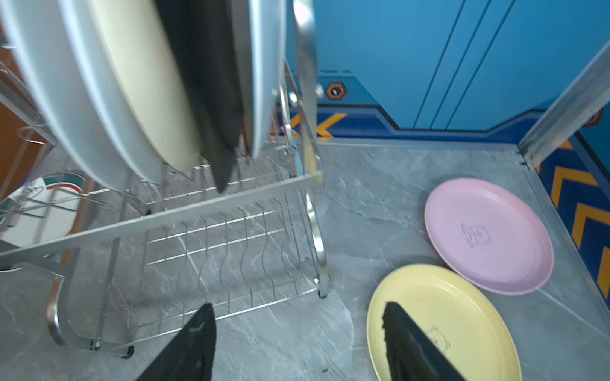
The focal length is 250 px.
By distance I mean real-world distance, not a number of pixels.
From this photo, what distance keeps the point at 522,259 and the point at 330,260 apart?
1.063 ft

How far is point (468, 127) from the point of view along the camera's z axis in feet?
1.906

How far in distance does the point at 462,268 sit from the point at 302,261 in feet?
0.887

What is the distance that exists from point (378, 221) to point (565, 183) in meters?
0.399

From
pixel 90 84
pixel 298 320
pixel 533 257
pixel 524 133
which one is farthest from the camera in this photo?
pixel 524 133

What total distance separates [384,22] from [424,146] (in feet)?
0.915

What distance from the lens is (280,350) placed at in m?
0.397

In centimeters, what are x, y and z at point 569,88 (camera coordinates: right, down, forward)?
(50.2, -18.3, 48.0)

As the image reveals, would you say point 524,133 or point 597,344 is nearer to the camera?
point 597,344

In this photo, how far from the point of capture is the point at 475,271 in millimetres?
444

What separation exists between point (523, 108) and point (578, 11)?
0.180m

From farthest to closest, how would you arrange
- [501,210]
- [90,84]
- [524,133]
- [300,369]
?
[524,133] > [501,210] > [300,369] > [90,84]

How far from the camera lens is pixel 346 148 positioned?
1.925ft

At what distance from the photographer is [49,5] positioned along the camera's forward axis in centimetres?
9.4

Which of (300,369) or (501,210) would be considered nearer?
(300,369)

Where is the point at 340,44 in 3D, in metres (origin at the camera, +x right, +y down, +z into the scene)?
(0.065, -0.250, 0.446)

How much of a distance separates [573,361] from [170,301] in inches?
23.87

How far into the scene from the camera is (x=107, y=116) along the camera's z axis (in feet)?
0.371

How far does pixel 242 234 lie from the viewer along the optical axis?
0.490 meters

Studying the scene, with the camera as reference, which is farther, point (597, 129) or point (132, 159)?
point (597, 129)

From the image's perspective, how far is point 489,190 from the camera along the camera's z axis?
0.495 meters

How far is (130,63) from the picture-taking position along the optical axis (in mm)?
107

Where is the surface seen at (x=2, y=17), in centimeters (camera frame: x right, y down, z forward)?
(-11.2, -6.0, 8.7)
